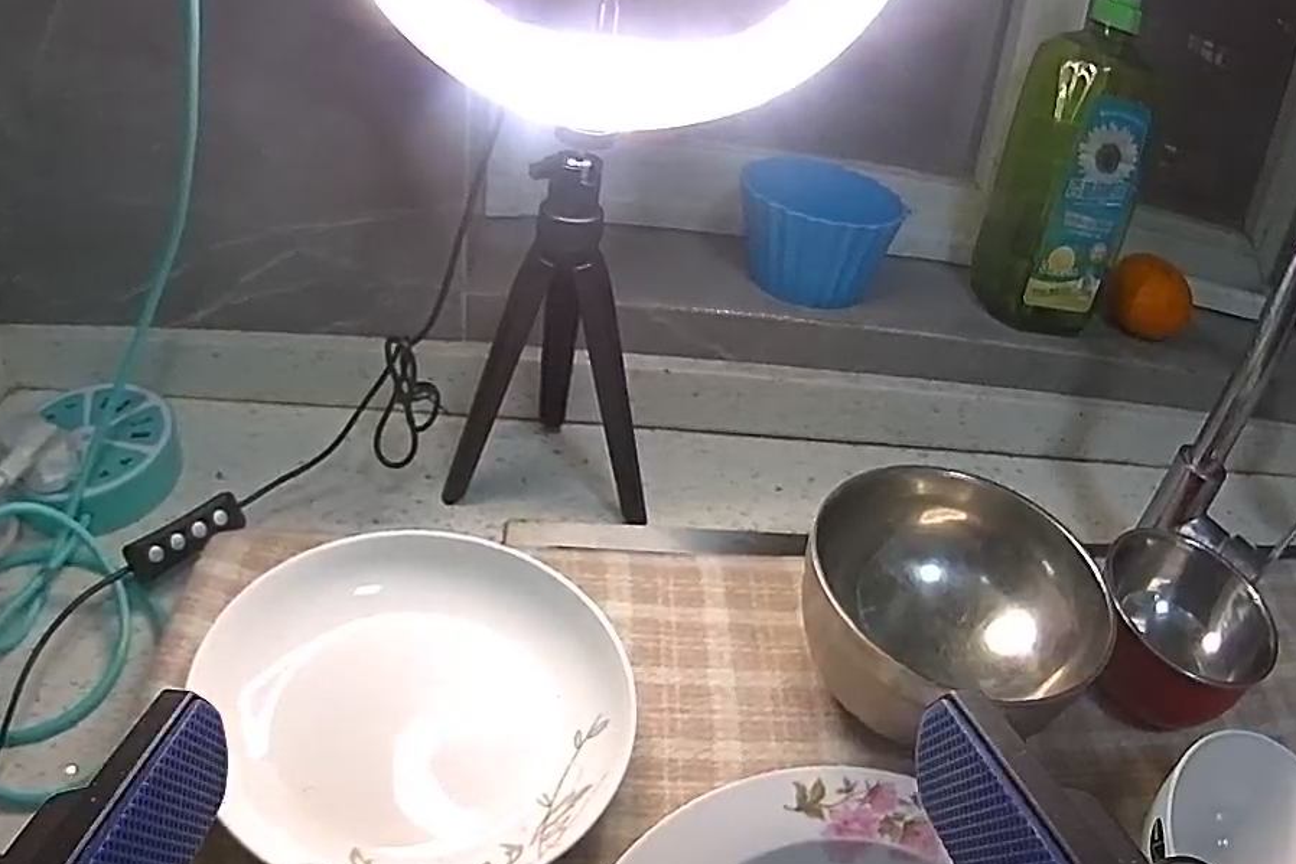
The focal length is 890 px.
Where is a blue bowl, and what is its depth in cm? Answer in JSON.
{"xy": [823, 227], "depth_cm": 51.0}
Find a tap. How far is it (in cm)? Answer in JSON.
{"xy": [1289, 297], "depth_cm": 35.6}
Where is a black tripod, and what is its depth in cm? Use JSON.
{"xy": [559, 279], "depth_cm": 43.8}
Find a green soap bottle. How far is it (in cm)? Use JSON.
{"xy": [1057, 219], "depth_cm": 51.0}
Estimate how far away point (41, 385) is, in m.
0.562
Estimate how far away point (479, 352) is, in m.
0.560
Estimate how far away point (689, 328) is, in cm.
55.5
